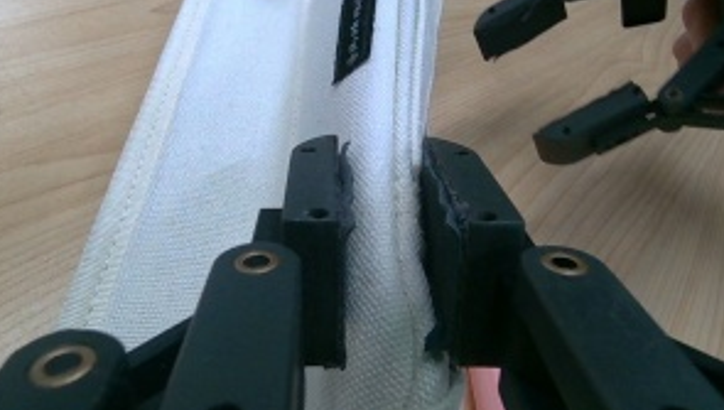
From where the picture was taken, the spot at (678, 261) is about 27 centimeters away.
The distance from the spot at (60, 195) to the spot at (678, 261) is 27 centimeters.
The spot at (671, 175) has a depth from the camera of 31 centimeters.
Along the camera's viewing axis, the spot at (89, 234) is 17 centimeters out.
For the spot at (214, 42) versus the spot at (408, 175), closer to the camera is the spot at (408, 175).
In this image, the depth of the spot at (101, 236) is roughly 16 centimeters.
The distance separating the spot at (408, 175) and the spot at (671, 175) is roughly 26 centimeters.
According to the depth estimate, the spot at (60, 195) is 17 centimeters from the camera.
